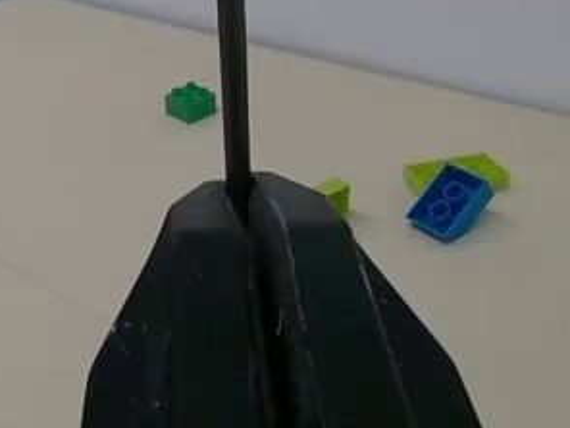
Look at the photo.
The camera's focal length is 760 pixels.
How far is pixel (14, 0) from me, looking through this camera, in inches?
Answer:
About 34.5 in.
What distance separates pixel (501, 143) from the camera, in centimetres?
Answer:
About 60.2 cm.
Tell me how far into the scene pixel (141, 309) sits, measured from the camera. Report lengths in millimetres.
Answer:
About 72 mm.
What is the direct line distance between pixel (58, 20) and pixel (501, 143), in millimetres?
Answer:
About 496 mm.
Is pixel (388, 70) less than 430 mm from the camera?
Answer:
No.
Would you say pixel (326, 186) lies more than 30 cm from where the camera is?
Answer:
Yes.
